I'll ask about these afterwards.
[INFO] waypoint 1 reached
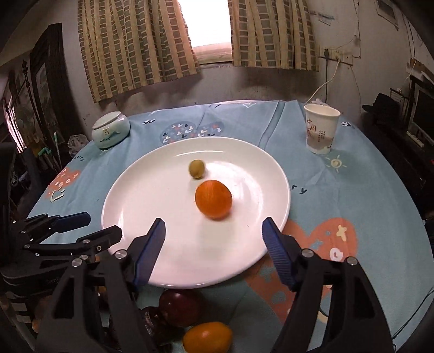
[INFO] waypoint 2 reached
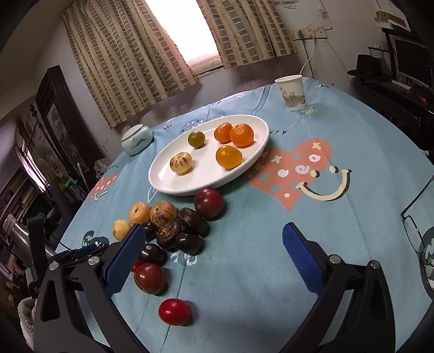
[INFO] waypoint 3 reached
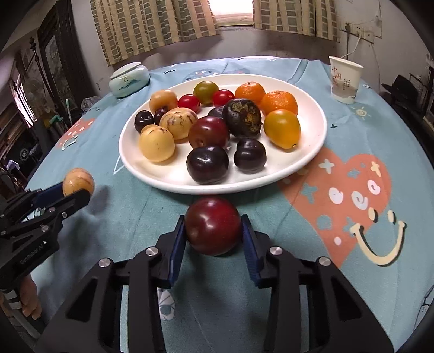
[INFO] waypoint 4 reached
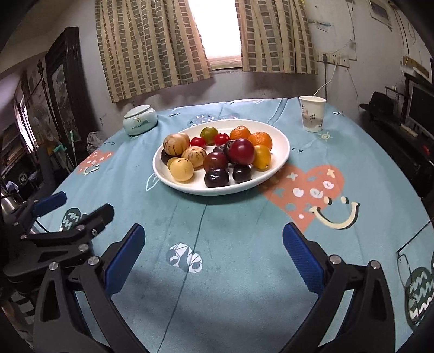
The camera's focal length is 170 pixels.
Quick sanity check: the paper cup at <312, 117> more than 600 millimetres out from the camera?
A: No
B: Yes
A
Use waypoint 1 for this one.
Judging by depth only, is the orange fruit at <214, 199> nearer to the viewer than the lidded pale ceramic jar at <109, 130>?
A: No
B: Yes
B
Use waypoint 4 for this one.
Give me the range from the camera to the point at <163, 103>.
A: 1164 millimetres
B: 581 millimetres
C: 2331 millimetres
A
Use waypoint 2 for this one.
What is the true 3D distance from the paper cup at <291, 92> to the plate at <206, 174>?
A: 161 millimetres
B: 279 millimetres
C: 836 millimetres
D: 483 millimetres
B
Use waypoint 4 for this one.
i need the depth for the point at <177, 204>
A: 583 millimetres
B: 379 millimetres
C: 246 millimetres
C
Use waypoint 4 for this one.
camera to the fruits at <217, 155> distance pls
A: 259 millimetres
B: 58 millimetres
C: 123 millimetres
A
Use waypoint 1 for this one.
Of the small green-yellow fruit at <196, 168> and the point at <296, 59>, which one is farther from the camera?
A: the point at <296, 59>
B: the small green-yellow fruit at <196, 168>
A
